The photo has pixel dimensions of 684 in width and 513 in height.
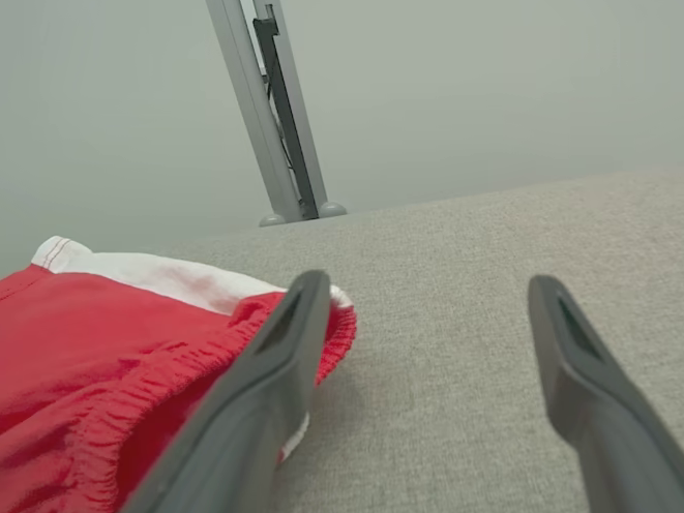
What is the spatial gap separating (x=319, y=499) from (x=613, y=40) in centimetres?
63.7

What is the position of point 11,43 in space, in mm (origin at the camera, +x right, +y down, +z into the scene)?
(-376, -245, 646)

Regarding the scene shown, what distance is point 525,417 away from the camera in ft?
0.62

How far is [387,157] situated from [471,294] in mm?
455

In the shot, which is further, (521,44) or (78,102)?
(78,102)

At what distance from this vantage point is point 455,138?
66.5 cm

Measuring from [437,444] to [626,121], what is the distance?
2.022ft

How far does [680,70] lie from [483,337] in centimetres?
58.4

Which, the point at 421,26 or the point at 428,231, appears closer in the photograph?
the point at 428,231

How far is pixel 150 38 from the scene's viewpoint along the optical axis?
631mm

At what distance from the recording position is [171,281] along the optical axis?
30.0 cm

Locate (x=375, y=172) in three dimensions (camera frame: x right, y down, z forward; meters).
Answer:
(0.046, -0.116, 0.702)

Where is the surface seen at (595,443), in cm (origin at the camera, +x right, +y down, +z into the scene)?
(3.7, 2.7, 6.8)

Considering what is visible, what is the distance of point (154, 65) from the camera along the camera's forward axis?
2.121 ft

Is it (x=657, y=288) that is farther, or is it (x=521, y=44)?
(x=521, y=44)

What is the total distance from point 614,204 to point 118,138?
0.60 meters

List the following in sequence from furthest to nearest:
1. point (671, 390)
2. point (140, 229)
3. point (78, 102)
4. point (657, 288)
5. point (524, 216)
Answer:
1. point (140, 229)
2. point (78, 102)
3. point (524, 216)
4. point (657, 288)
5. point (671, 390)

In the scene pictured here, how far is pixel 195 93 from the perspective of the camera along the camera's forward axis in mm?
659

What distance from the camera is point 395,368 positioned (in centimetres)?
22.8

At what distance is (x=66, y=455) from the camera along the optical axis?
0.18 meters

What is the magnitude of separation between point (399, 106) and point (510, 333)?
48.2 centimetres

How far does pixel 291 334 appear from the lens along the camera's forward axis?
9.0 cm

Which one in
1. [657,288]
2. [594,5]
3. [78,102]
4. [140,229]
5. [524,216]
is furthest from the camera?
[140,229]
